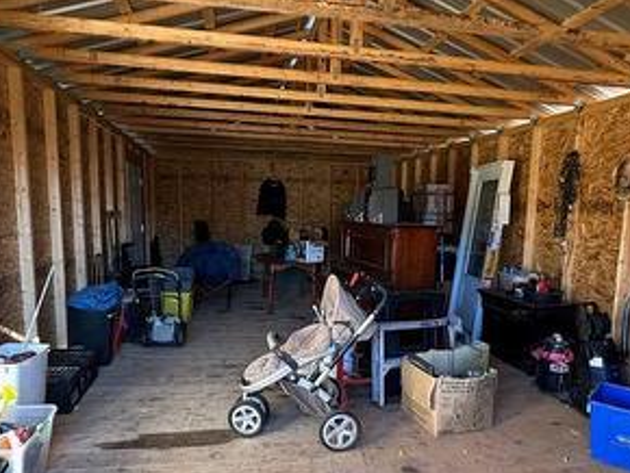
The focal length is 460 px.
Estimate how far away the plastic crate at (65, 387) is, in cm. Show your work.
Endpoints: (65, 365), (65, 414)
Physical size ≈ 35.3 cm
Size in pixels = 414 - 365 = 49 px
Depth = focal length × physical size / size in pixels = 460 × 35.3 / 49 = 331.4 cm
